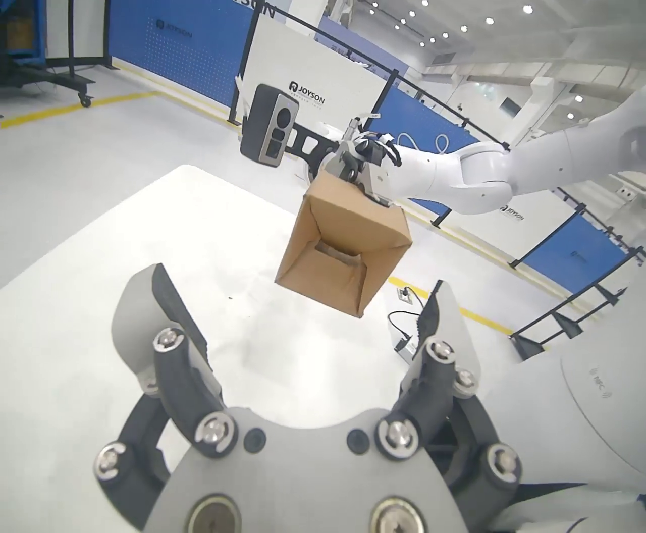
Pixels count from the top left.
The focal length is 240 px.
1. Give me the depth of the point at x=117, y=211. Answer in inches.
16.5 in
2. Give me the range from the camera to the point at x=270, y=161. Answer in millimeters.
243 mm
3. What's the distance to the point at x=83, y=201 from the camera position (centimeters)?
113.6 cm
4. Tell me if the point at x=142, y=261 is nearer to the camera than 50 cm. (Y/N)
Y
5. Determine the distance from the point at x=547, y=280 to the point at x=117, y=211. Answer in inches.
186.9 in
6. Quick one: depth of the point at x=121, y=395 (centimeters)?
25.1 cm
